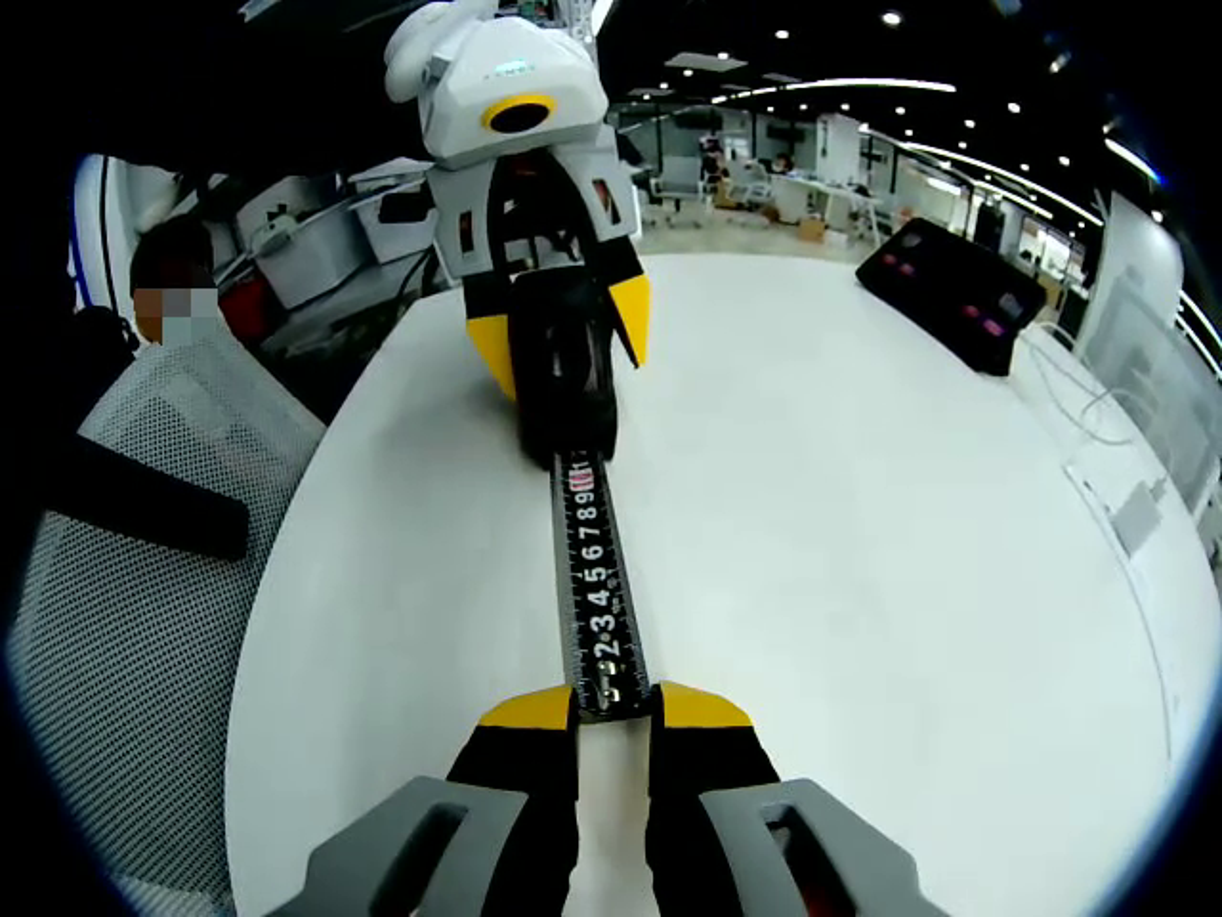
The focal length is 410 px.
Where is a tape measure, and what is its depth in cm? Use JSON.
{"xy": [604, 660], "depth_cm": 12.3}
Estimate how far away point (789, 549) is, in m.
0.161
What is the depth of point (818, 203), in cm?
295.3
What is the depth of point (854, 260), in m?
2.494
